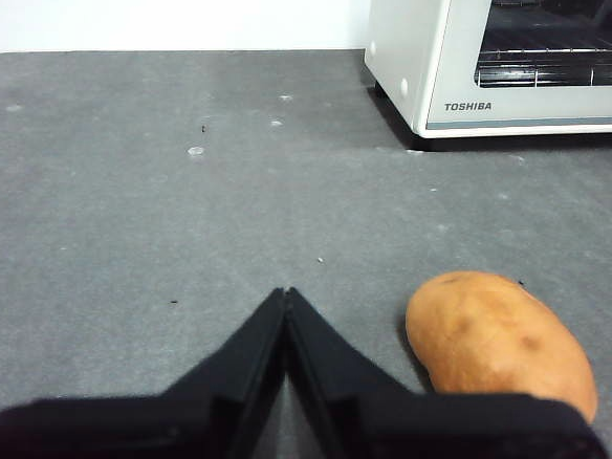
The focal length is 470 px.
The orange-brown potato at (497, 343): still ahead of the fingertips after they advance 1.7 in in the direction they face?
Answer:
yes
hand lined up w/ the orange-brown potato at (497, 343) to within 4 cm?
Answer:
no
